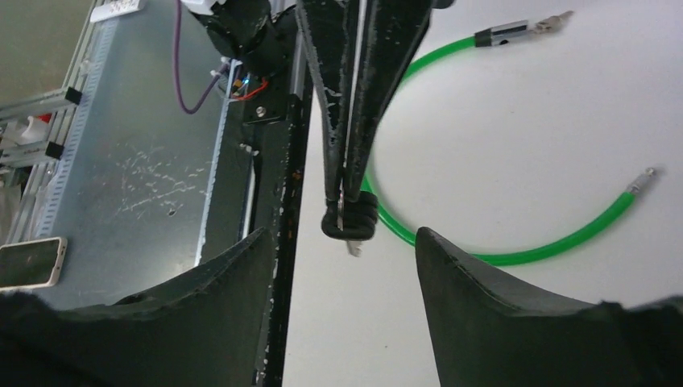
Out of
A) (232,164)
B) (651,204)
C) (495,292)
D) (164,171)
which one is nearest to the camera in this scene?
(495,292)

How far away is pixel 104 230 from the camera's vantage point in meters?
0.553

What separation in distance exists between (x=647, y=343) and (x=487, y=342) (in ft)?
0.125

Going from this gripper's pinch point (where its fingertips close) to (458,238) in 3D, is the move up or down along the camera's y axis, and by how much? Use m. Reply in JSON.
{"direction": "down", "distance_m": 0.029}

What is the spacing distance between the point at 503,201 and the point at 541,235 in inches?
1.89

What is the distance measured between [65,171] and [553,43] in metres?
0.812

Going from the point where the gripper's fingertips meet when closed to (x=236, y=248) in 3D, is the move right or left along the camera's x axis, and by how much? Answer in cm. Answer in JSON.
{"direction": "left", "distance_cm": 3.6}

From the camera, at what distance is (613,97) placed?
0.353 m

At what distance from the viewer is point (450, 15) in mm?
455

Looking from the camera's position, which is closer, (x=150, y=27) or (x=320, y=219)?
(x=320, y=219)

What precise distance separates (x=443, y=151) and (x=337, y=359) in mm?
258

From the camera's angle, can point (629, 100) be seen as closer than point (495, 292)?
No

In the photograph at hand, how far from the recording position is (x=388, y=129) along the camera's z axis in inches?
17.07

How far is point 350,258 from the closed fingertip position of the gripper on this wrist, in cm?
25.6

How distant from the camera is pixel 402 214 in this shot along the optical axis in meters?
0.393

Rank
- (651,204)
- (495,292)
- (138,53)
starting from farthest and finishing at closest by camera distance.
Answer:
(138,53)
(651,204)
(495,292)

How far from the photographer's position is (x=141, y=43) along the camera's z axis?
2.255 ft

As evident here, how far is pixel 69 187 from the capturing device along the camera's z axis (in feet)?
2.038

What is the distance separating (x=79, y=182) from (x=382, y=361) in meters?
0.609

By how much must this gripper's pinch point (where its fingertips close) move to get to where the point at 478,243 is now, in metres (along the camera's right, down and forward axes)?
(0.138, 0.033, 0.205)

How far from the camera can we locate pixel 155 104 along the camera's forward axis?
2.001ft

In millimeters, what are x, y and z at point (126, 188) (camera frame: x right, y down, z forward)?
(-357, -9, 565)

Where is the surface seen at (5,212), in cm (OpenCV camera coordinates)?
(-65.8, 3.6, 66.6)

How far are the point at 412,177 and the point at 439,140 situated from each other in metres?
0.054

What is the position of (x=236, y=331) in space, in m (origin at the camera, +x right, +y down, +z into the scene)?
(-0.032, 0.040, 0.101)

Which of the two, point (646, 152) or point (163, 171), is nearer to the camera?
point (646, 152)

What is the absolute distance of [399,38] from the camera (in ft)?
0.291
